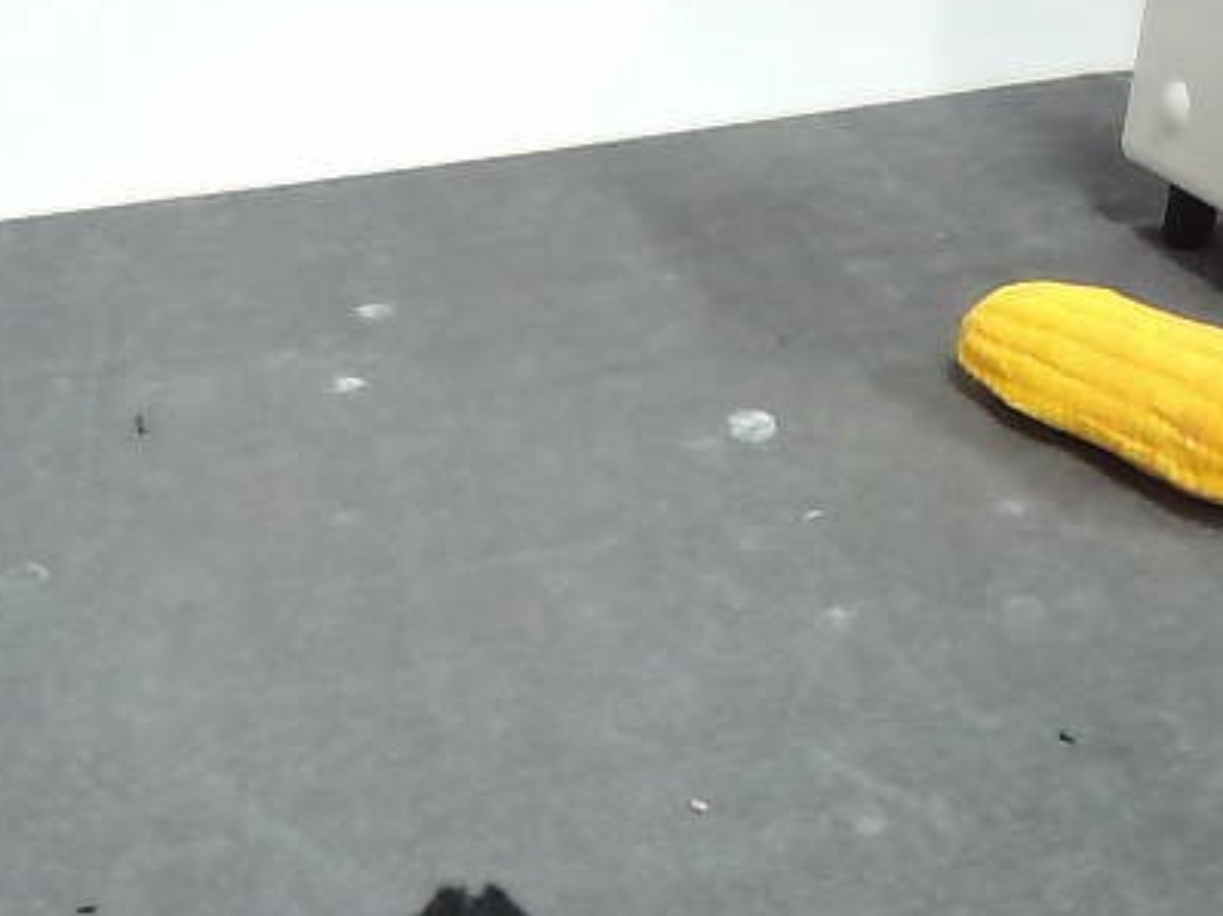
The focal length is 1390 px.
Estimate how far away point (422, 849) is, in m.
0.304
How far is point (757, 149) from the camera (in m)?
0.694
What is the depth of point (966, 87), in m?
0.756
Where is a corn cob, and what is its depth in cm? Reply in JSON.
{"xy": [1160, 391], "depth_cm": 38.1}
